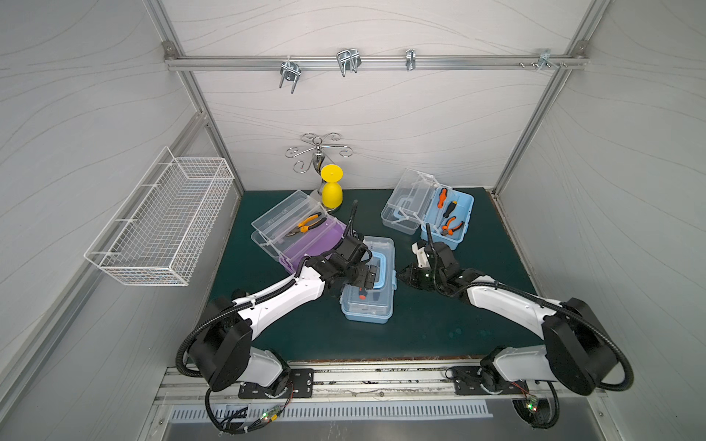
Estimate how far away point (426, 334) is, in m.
0.836
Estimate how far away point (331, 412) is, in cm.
70.9
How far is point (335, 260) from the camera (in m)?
0.652
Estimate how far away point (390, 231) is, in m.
1.093
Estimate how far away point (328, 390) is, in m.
0.738
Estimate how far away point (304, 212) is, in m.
1.018
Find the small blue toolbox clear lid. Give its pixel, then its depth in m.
(408, 208), 1.039 m
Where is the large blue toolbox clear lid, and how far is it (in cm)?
(358, 304), 80.5 cm
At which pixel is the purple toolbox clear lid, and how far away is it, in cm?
(292, 222), 98.8 cm
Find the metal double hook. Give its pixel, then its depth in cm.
(349, 60), 78.6 cm
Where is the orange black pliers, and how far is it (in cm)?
(309, 223), 100.7 cm
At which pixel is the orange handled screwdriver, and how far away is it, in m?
(444, 193), 1.101 m
